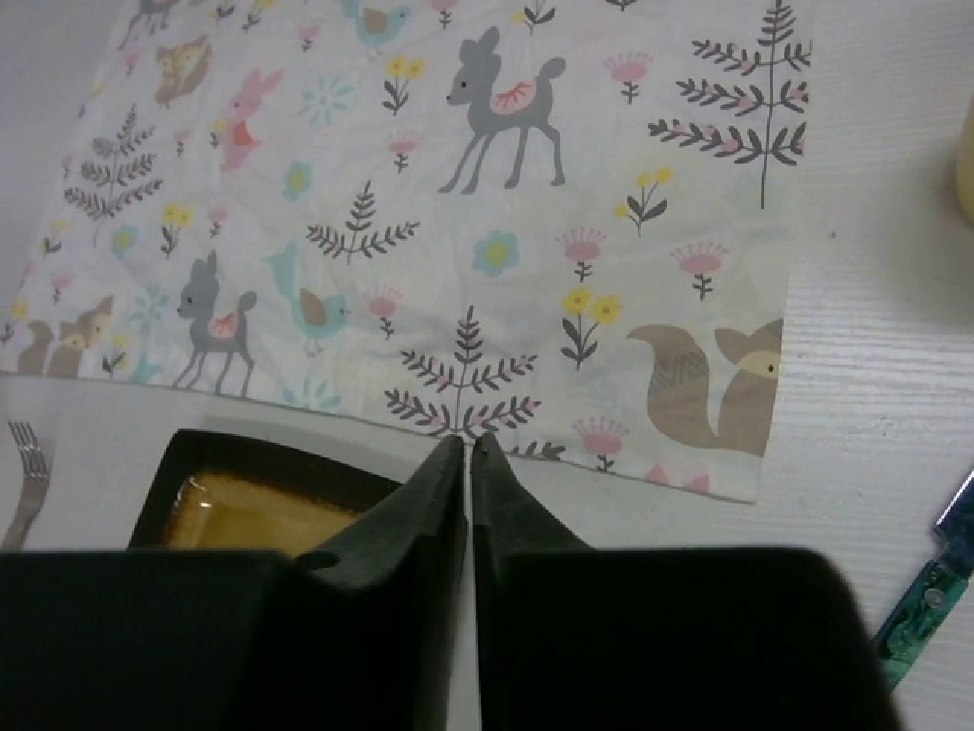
To decrease the gap between the knife @ x=938, y=585 and the fork @ x=35, y=465 by moving only the knife @ x=938, y=585, do I sweep it right or left in the image?
left
Someone named the side of the knife @ x=938, y=585 that the fork @ x=35, y=465 is on and got it right. Which side did they name, left or right?
left
For the fork @ x=35, y=465 and the knife @ x=938, y=585 to be equally far from the camera by moving only the knife @ x=938, y=585, should the knife @ x=938, y=585 go away from the camera or toward the camera?
away from the camera
A rope from the camera is just long enough to reach the knife @ x=938, y=585. Would it reach the fork @ x=35, y=465 too?
no
